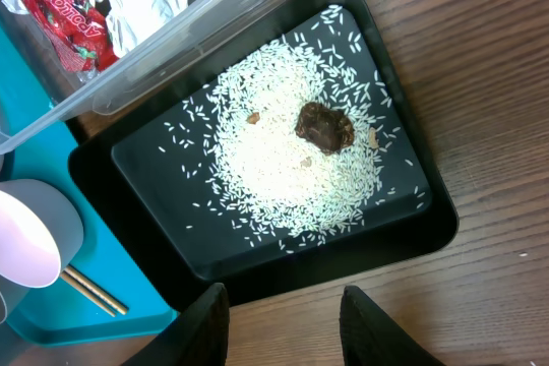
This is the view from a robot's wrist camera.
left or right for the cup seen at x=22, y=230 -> left
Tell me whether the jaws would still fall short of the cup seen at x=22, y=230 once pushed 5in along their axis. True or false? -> true
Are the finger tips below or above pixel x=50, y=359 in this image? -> above
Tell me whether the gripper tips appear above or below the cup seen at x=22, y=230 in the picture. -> below
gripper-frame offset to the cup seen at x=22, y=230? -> 10.8in left, 4.7in down and 8.6in forward
